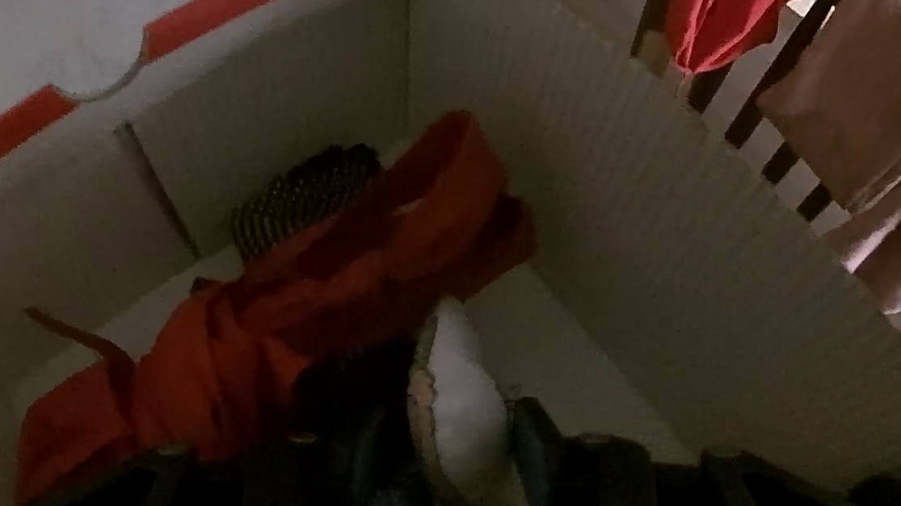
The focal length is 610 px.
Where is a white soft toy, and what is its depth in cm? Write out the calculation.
Position in the image: (455, 400)
Edge pixels: (409, 418), (496, 387)
Size in pixels = sqrt((496 - 409)^2 + (418 - 387)^2) = 92 px
True size ≈ 2.2 cm
Distance = focal length * true size / size in pixels = 610 * 2.2 / 92 = 14.6 cm
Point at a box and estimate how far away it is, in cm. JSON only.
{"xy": [64, 142], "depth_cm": 13.1}
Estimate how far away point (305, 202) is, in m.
0.201
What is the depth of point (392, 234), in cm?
14.8
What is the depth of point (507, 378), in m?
0.201
